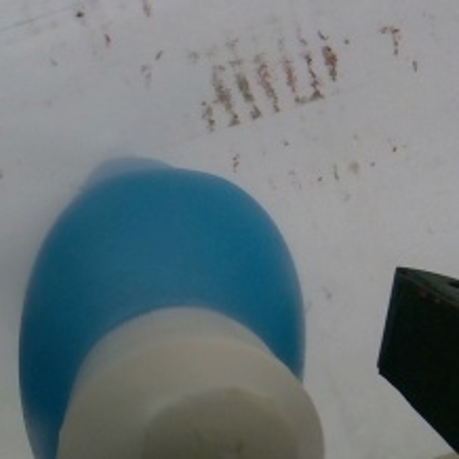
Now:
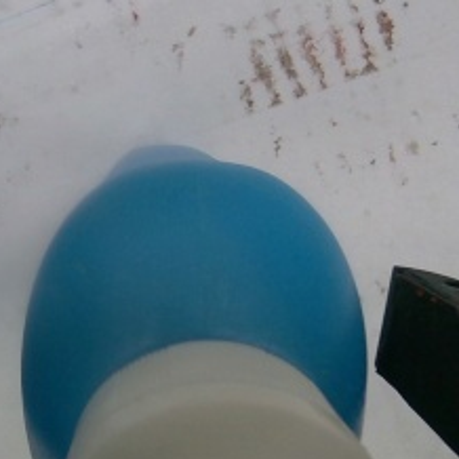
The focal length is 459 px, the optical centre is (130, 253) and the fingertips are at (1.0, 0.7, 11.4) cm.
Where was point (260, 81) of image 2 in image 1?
[220, 102]
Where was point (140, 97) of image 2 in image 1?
[110, 113]
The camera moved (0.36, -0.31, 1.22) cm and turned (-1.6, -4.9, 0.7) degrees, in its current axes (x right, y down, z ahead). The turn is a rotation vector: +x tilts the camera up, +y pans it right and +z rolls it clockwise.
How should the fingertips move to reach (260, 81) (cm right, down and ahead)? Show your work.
Match in image 1: (220, 102)
Lens distortion: small
Without the rotation = (220, 102) rotated by (1.6, 4.9, -0.7) degrees = (261, 83)
Parallax in y = 83 - 81 = 2 px, too small to triangulate
Depth by eye ≈ 18.7 cm
Right of the camera = (x - centre x) · depth / focal length = (260 - 130) · 18.7 / 459 = 5.3 cm
Down from the camera = (y - centre y) · depth / focal length = (81 - 253) · 18.7 / 459 = -7.0 cm
Offset = (right, down, depth) - fingertips = (5.3, -7.0, 18.7) - (1.0, 0.7, 11.4) = (4.3, -7.7, 7.3) cm
Between the fingers? no
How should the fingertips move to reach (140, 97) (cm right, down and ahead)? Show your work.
Match in image 1: (110, 113)
Lens distortion: small
Without the rotation = (110, 113) rotated by (1.6, 4.9, -0.7) degrees = (147, 99)
Parallax in x = 147 - 140 = 7 px, too small to triangulate
Depth by eye ≈ 19.0 cm
Right of the camera = (x - centre x) · depth / focal length = (140 - 130) · 19.0 / 459 = 0.4 cm
Down from the camera = (y - centre y) · depth / focal length = (97 - 253) · 19.0 / 459 = -6.5 cm
Offset = (right, down, depth) - fingertips = (0.4, -6.5, 19.0) - (1.0, 0.7, 11.4) = (-0.6, -7.2, 7.6) cm
Between the fingers? no
